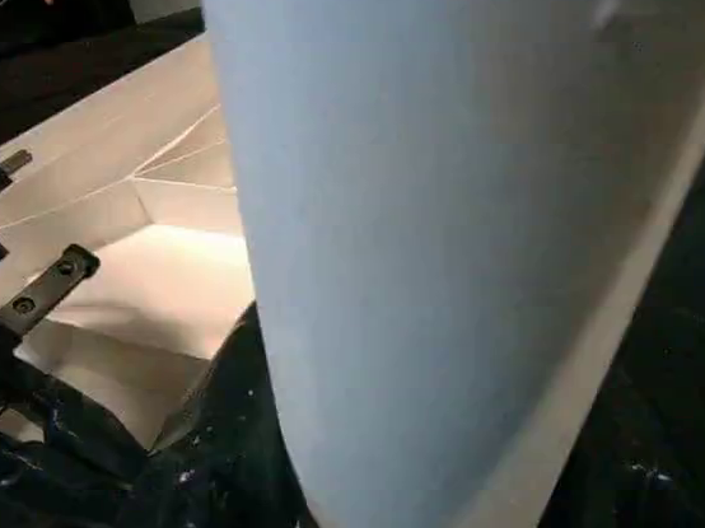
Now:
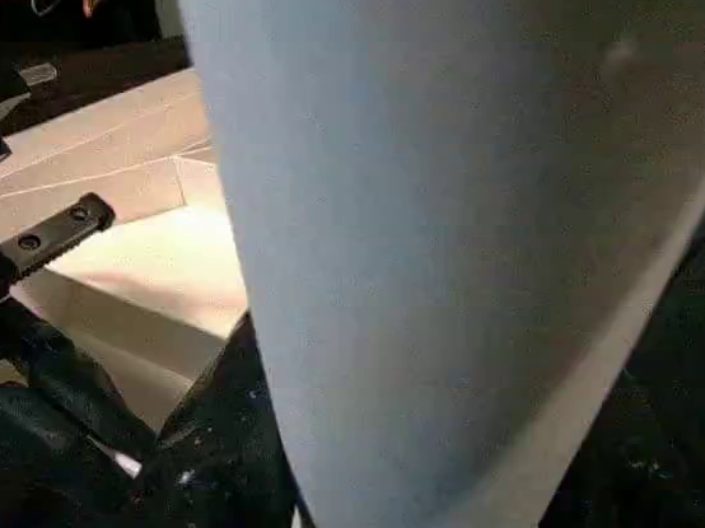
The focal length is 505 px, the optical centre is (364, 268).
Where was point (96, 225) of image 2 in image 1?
[82, 275]
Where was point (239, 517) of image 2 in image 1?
on the gripper
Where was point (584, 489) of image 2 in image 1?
on the gripper
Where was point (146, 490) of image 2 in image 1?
on the gripper
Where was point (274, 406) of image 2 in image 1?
on the gripper
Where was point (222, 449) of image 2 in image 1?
on the gripper
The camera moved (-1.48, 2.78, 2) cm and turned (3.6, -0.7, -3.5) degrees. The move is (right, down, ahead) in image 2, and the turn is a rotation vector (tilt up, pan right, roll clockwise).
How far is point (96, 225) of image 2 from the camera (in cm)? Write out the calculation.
In image 1: (82, 275)
Lens distortion: small
Without the rotation = (82, 275) rotated by (-3.6, 0.7, 3.5) degrees = (89, 290)
Disparity in y = 290 - 225 = 65 px
Pixels from centre = 290 - 268 = 22 px
Depth = (focal length · move down - pixels from centre · move ahead) / disparity = (505 · 2.78 - 22 · 2) / 65 = (1403.9 - 44) / 65 = 1359.9 / 65 = 20.9 cm
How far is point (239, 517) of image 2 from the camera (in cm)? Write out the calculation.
In image 1: it moves with the camera, so can't triangulate
Depth ≈ 6.4 cm
